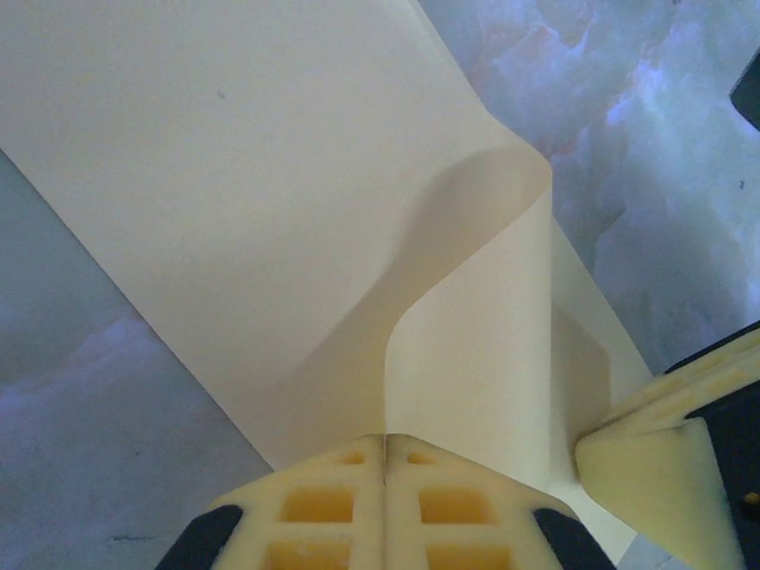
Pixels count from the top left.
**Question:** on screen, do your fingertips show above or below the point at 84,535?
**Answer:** above

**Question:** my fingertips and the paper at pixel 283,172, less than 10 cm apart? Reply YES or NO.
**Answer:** YES

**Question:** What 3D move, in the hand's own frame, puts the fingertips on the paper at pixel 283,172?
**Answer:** left 2.3 cm / up 4.4 cm / forward 3.1 cm

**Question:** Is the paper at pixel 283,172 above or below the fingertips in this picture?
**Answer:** above

